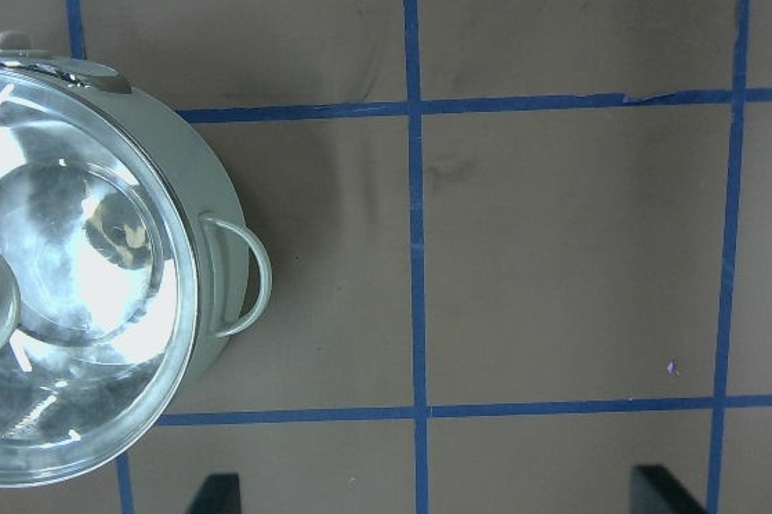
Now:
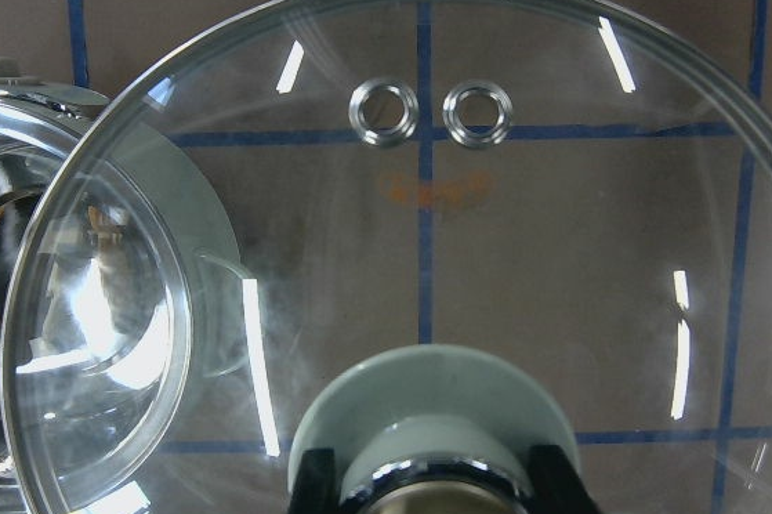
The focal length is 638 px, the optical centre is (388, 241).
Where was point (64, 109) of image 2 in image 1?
[73, 79]
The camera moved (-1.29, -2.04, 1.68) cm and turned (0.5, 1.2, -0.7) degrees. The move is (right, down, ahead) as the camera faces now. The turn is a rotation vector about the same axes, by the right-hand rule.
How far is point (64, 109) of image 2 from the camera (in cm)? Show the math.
In image 1: (73, 79)
Lens distortion: small
Without the rotation = (73, 79) rotated by (-0.5, -1.2, 0.7) degrees = (59, 79)
Parallax in y = 79 - 109 = -30 px
Pixels from centre = 79 - 241 = -162 px
Depth = (focal length · move down - pixels from centre · move ahead) / parallax = (638 · (-2.04) - (-162) · 1.68) / (-30) = (-1301.52 - (-272.16)) / (-30) = -1029.36 / (-30) = 34.3 cm
